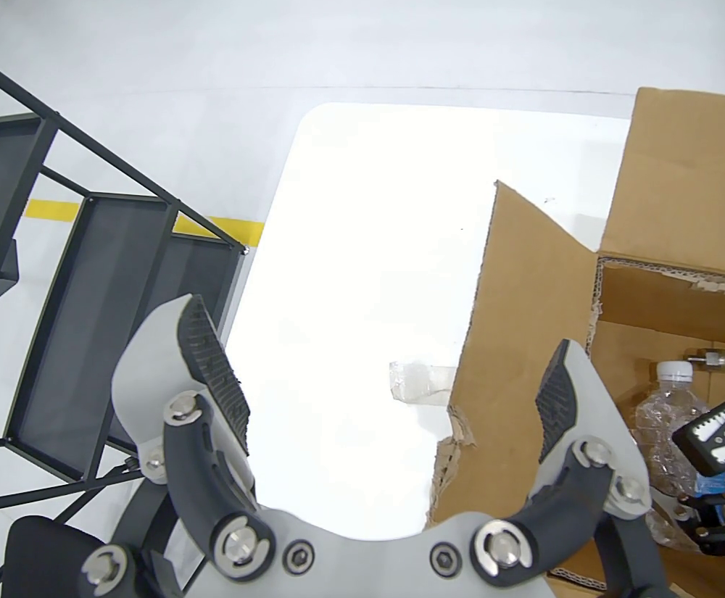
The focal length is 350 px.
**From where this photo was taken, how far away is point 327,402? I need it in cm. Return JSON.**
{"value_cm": 43.5}

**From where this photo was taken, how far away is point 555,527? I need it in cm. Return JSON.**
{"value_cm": 6.3}

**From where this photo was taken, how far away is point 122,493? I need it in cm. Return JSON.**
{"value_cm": 115.3}

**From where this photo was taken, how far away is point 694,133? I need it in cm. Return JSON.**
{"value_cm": 22.7}

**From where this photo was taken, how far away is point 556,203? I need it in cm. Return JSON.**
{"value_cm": 43.8}

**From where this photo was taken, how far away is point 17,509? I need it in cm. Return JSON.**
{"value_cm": 125.3}

